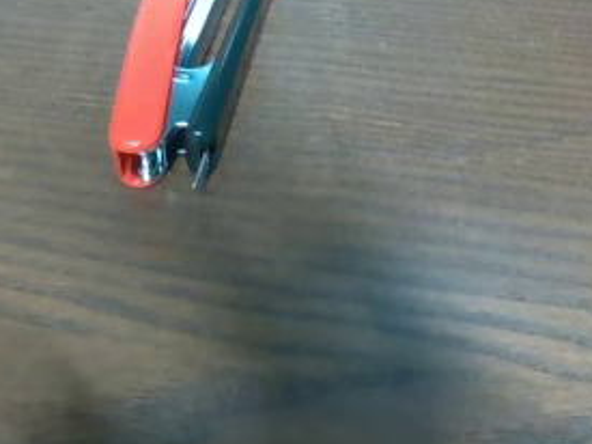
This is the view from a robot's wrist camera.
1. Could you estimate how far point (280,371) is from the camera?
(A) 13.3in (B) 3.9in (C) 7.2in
C
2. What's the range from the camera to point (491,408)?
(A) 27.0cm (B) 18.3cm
B
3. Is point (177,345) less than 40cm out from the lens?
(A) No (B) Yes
B
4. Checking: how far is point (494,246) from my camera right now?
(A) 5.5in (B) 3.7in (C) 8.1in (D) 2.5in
C
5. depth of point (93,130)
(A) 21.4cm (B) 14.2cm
A
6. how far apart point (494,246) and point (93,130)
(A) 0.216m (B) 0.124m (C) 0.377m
B
